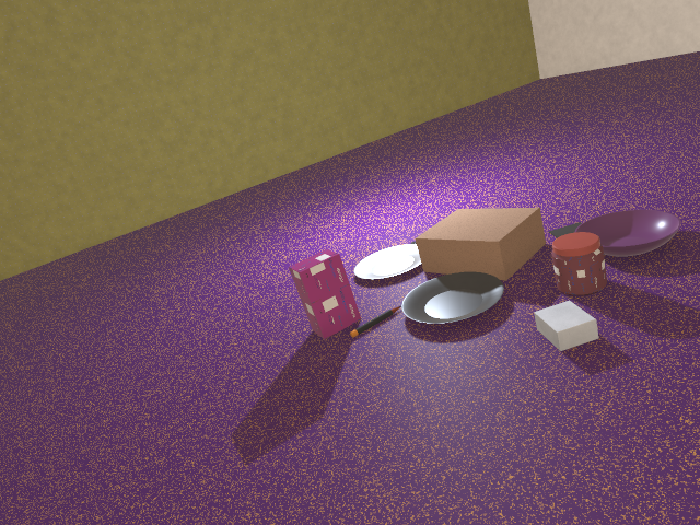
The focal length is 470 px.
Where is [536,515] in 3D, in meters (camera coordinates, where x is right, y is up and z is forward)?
(0.200, -0.271, 0.503)

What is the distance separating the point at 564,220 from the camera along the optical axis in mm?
1190

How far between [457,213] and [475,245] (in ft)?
0.688

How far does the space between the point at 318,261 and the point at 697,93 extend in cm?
196.3

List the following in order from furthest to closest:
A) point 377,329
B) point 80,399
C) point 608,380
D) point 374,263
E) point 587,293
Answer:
point 374,263
point 80,399
point 377,329
point 587,293
point 608,380

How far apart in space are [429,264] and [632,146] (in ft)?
3.183

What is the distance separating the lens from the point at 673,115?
5.836 feet

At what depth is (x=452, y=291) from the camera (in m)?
1.015

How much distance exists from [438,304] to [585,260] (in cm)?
29.3

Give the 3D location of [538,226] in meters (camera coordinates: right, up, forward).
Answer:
(0.431, 0.081, 1.069)

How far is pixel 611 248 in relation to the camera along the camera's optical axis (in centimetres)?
90.1

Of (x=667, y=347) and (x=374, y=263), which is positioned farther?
(x=374, y=263)

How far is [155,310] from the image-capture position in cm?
152.2

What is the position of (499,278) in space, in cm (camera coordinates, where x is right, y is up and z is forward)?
(32.0, -3.4, 100.4)

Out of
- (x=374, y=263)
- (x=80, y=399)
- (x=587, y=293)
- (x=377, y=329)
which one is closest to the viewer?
(x=587, y=293)

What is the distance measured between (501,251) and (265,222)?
144.7 cm

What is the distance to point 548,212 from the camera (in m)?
1.269

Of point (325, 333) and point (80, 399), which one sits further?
point (80, 399)

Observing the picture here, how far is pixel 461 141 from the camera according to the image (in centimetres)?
259.3

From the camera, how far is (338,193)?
91.68 inches

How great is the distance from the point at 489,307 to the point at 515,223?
9.74 inches

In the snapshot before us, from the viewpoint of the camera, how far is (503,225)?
1032 millimetres
